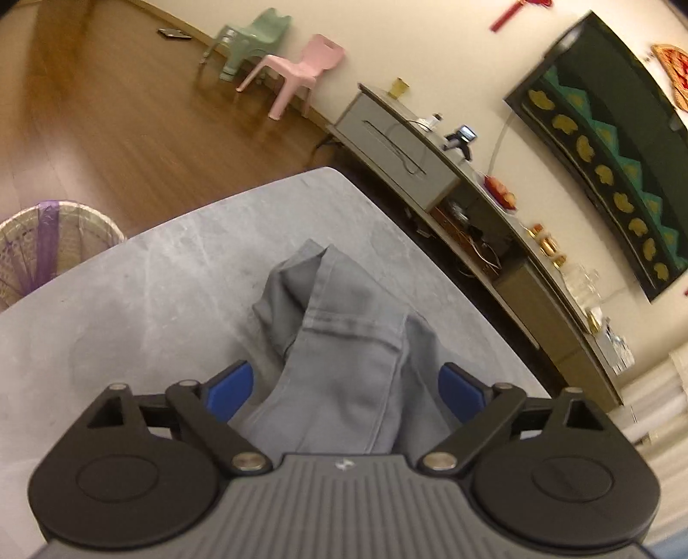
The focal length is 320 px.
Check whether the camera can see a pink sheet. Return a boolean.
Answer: false
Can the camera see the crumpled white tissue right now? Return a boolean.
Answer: false
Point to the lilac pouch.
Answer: lilac pouch not found
